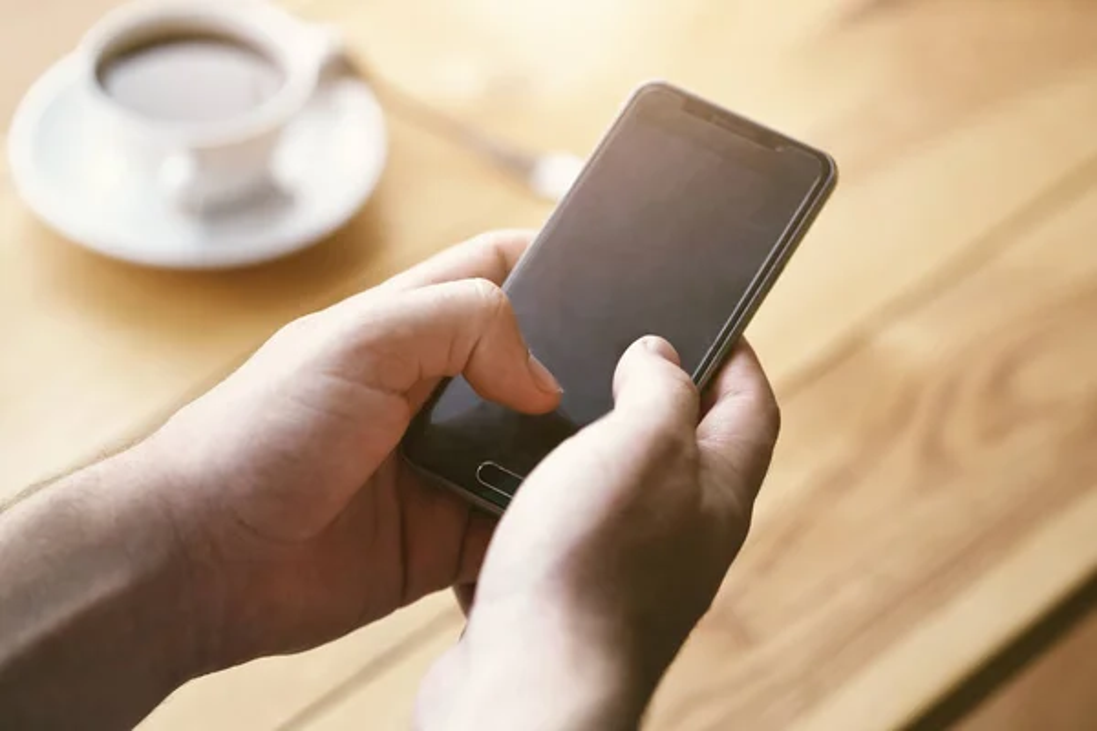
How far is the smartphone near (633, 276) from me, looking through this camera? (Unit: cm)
Around 53.0 centimeters.
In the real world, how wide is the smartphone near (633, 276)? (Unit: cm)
Something like 6.1 centimeters.
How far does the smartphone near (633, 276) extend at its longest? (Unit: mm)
Around 132 millimeters, longest side.
